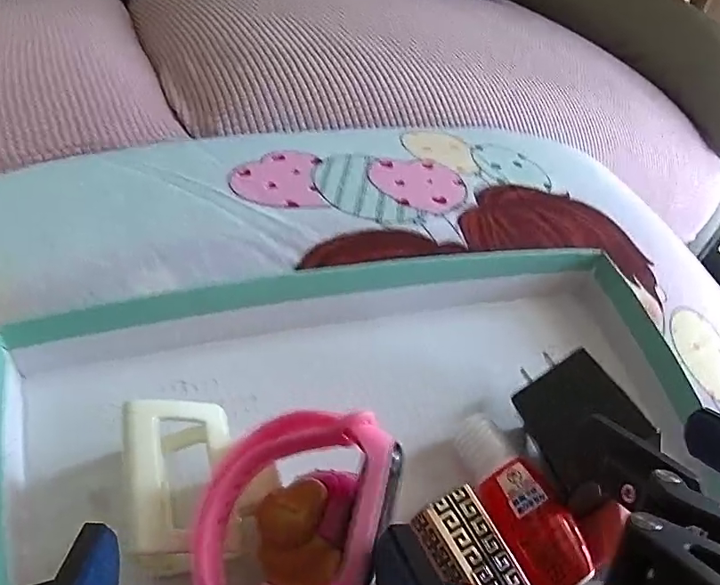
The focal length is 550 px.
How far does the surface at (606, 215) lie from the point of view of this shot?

36.3 cm.

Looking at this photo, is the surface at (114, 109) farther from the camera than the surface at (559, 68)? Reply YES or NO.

NO.

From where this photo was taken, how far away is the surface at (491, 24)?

67.5 cm.

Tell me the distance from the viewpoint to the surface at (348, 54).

47.8 cm.

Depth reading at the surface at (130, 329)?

19.2 cm.

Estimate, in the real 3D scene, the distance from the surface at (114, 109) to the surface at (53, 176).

12.6 cm.

